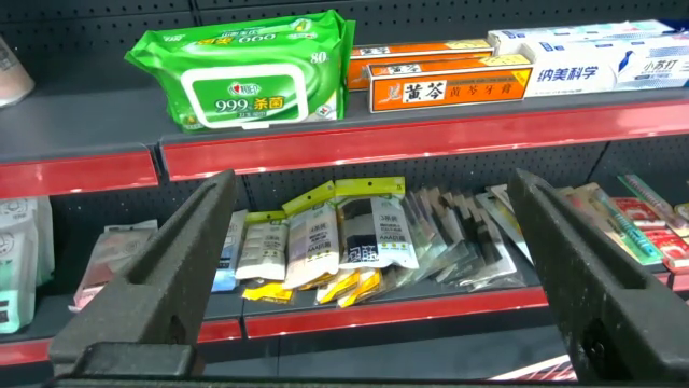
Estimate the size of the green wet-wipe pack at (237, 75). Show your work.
Actual span ≈ 18.7 cm
Endpoints: (161, 85), (348, 63)
Span in the image = sqrt((348 - 161)^2 + (85 - 63)^2) = 188 px
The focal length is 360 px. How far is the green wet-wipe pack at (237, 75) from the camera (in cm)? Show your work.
Depth = focal length * actual span / span in the image = 360 * 18.7 / 188 = 35.8 cm
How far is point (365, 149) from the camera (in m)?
0.408
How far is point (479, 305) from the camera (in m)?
0.699
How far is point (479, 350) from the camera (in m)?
0.984
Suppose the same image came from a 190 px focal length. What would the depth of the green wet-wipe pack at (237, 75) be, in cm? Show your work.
Depth = focal length * actual span / span in the image = 190 * 18.7 / 188 = 18.9 cm
